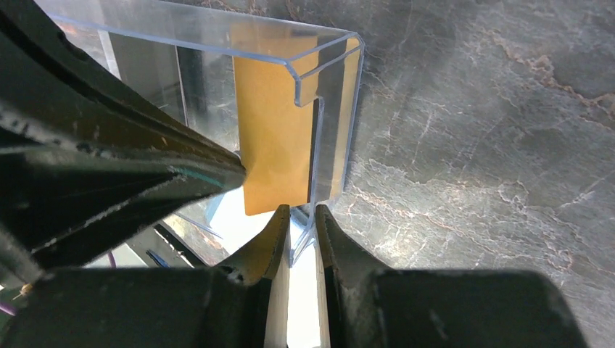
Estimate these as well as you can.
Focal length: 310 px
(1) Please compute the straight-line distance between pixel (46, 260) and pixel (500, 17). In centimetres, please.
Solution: roughly 17.2 cm
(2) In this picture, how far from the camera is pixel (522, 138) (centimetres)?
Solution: roughly 12.1 cm
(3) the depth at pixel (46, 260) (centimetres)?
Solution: roughly 9.9 cm
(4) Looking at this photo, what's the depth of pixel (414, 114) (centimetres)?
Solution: roughly 14.0 cm
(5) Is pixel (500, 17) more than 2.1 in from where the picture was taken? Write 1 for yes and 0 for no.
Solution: 1
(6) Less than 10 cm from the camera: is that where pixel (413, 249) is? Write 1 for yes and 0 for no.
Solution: 0
